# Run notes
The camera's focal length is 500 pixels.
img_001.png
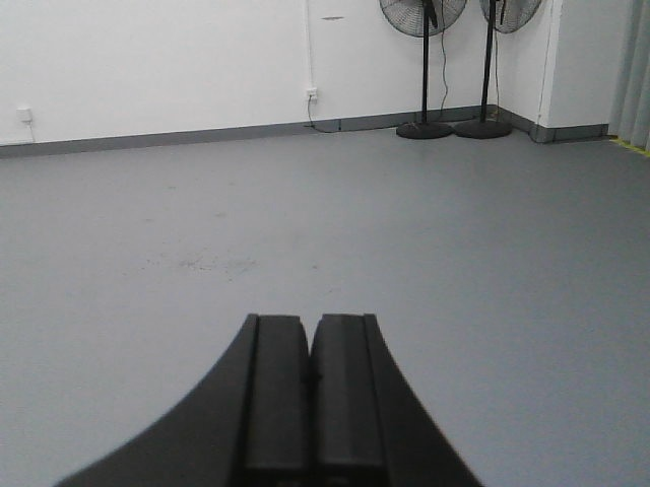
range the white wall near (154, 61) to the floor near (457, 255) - 2.6 metres.
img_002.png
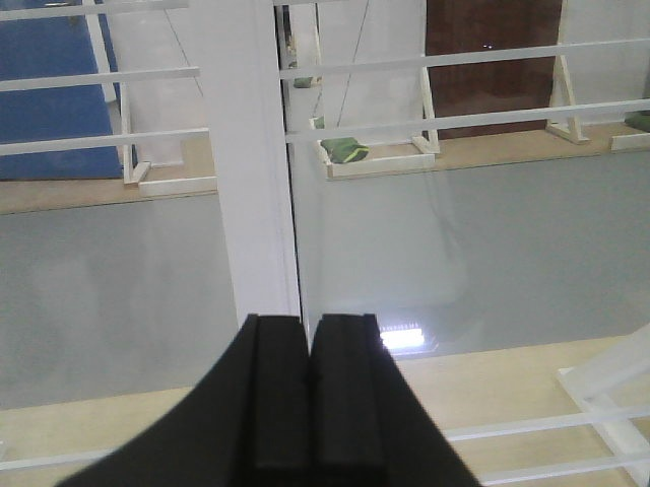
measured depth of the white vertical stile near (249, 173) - 0.5 metres.
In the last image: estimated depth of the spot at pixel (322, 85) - 0.5 metres.
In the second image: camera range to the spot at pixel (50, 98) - 0.5 metres.
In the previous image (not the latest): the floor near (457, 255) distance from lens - 2.0 metres.
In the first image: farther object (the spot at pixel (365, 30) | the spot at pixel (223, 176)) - The spot at pixel (365, 30).
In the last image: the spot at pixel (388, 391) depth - 0.1 metres.
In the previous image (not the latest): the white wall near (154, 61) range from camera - 3.5 metres.
